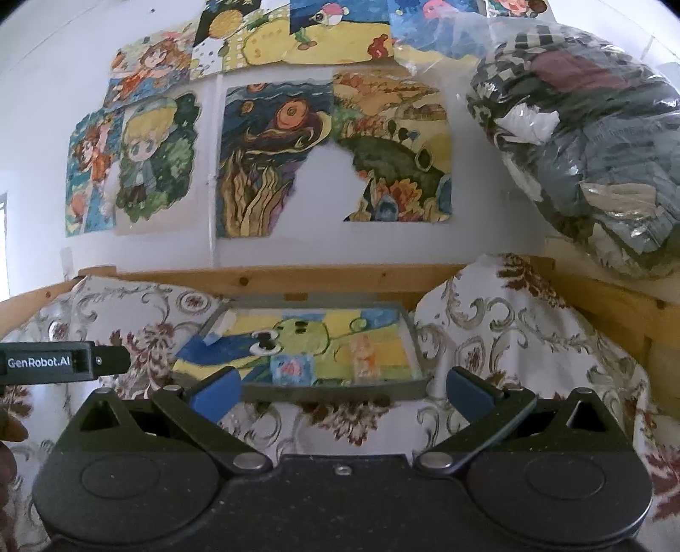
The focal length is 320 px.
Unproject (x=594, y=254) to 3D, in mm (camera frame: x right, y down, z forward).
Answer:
(415, -64, 402)

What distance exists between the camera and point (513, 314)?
388 millimetres

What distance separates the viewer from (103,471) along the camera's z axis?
0.136 ft

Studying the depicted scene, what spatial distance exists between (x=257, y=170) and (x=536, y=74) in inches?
23.09

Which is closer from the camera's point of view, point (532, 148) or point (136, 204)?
point (532, 148)

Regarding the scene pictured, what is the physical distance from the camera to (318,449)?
0.350 meters

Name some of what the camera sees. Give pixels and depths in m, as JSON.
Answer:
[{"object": "cloth", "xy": [510, 341], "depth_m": 0.351}, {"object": "tray", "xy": [335, 389], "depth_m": 0.387}, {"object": "bag", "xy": [595, 148], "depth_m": 0.299}, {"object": "wooden rail", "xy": [276, 277], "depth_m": 0.636}]

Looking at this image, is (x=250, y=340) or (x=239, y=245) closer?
(x=250, y=340)

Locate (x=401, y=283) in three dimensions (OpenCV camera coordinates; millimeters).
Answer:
(116, -20, 628)

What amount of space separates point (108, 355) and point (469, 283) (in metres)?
0.510

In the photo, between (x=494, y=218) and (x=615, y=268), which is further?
(x=494, y=218)

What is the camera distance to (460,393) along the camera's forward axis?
110mm

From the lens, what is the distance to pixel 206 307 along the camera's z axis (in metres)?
0.573

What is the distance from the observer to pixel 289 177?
65.9 cm

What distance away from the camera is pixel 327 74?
0.608 metres

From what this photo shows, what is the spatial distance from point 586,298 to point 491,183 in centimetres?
34.4

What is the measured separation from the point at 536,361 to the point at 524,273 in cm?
19.0

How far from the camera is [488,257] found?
1.775ft
